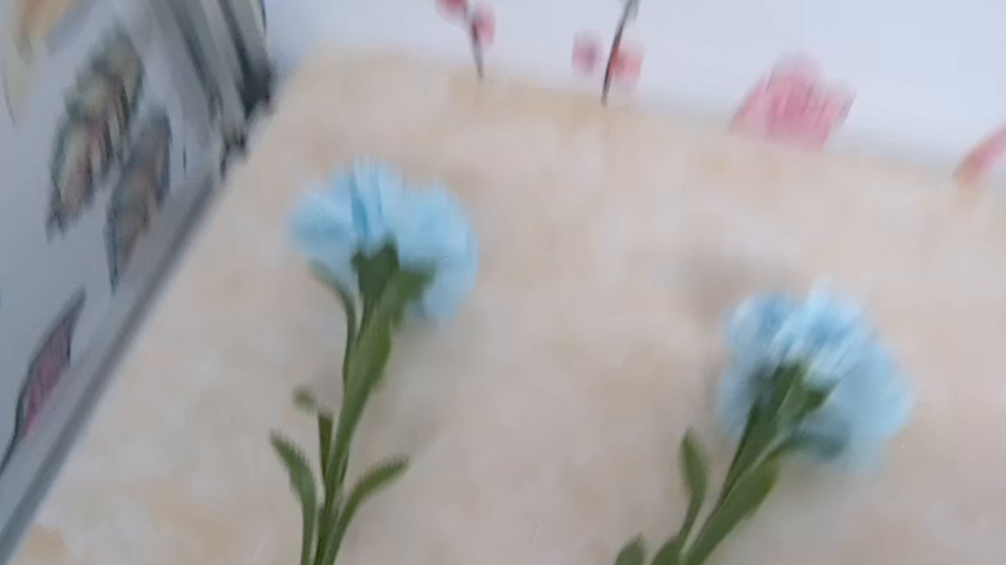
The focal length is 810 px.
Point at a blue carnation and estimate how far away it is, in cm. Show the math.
Pixel: (366, 211)
Edge pixels: (301, 199), (475, 274)
Span in the image = sqrt((475 - 301)^2 + (274 - 199)^2) = 189 px
Real span ≈ 6.5 cm
Distance from the camera = focal length * real span / span in the image = 810 * 6.5 / 189 = 27.9 cm
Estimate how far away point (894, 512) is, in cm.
29.0
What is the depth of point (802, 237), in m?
0.348
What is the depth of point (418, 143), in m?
0.370
